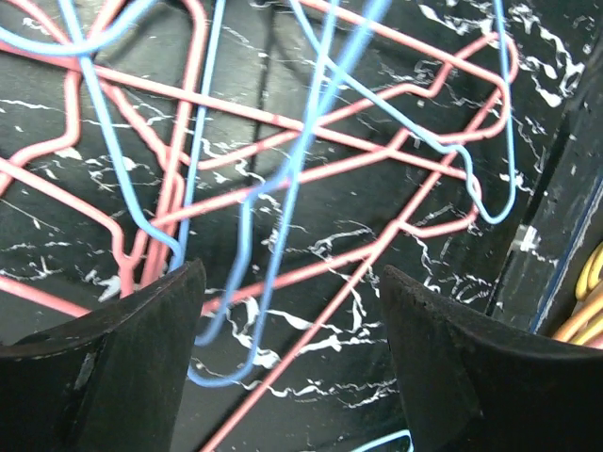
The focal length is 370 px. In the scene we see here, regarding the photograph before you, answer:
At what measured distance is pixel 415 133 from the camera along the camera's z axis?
0.219 m

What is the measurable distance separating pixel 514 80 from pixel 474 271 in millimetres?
138

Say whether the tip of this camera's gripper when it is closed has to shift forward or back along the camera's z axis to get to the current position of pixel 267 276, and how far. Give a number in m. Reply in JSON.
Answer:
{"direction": "forward", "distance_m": 0.054}

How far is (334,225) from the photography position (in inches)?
8.43

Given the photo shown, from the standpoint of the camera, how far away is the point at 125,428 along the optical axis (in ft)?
0.275

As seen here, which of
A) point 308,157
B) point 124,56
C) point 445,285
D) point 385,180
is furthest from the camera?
point 445,285

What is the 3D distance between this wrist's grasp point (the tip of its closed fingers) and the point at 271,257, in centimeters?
5.4

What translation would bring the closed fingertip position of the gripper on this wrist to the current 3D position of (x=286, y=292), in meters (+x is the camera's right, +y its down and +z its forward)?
(-0.003, 0.018, 0.063)

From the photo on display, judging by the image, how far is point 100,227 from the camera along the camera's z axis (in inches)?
6.35

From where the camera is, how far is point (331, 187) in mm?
207

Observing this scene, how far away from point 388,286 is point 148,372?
0.280ft

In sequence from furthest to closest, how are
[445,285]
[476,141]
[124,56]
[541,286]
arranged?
[541,286], [445,285], [476,141], [124,56]

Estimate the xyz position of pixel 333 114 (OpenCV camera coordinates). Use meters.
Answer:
(0.020, -0.060, 0.195)

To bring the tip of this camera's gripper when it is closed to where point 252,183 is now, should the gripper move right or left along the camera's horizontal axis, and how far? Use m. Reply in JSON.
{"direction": "left", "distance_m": 0.019}

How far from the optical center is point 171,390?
114mm

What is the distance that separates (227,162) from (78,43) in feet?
0.241

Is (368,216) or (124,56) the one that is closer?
(124,56)

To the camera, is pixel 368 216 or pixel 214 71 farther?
pixel 368 216

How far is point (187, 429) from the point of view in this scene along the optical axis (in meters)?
0.206

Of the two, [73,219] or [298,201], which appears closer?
[73,219]

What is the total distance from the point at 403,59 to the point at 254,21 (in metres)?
0.089

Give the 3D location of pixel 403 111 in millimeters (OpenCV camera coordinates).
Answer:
(64, -68, 215)

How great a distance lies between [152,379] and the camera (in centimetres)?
9.9

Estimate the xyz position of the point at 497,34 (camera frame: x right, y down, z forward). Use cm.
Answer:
(12.9, -12.3, 23.1)

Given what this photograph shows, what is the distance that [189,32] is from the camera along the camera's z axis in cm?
15.8

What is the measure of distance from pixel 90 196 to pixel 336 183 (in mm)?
122

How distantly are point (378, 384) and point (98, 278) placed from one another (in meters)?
0.200
